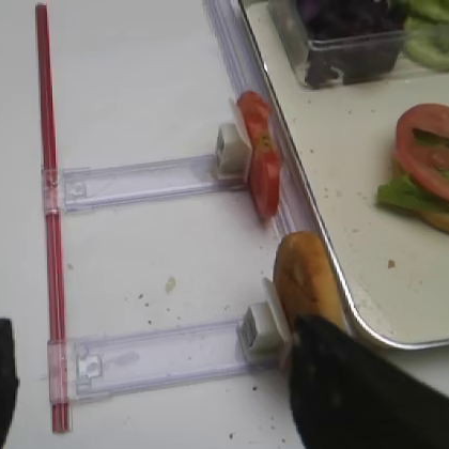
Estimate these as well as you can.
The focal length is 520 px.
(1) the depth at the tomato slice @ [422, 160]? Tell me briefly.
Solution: About 14.5 inches.
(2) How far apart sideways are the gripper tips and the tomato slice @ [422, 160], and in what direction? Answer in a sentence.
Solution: My estimate is 7.5 inches to the right.
